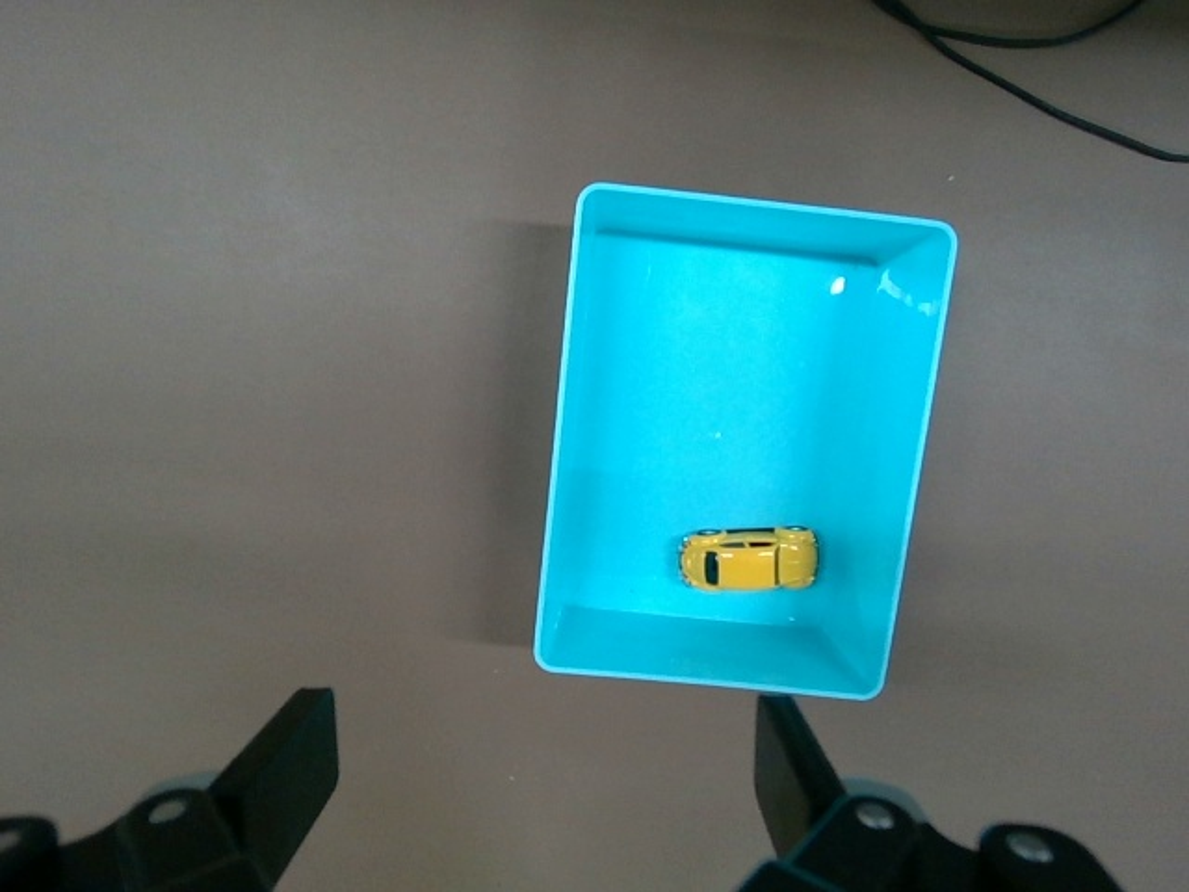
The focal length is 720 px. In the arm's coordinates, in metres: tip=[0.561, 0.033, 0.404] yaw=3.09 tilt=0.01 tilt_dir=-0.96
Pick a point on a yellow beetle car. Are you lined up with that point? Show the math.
Yellow beetle car: pixel (762, 558)
Spot straight below the gripper: (583, 469)
Error right in the image ≈ 0.136 m
Error up in the image ≈ -0.066 m
Image right, in the arm's axes = (cos(yaw), sin(yaw)) = (cos(3.09), sin(3.09)) = (-0.999, 0.052)
Image up, in the arm's axes = (-sin(yaw), cos(yaw)) = (-0.052, -0.999)
Move = error right * image right + error up * image up = 0.136 * (-0.999, 0.052) + (-0.066) * (-0.052, -0.999) = (-0.132, 0.073) m
New position = tip + move = (0.561, 0.033) + (-0.132, 0.073) = (0.429, 0.106) m
Distance to move = sqrt((-0.132)^2 + 0.073^2) = 0.151 m
Lined up (within 0.02 m)? 0.151 >= 0.02, so no
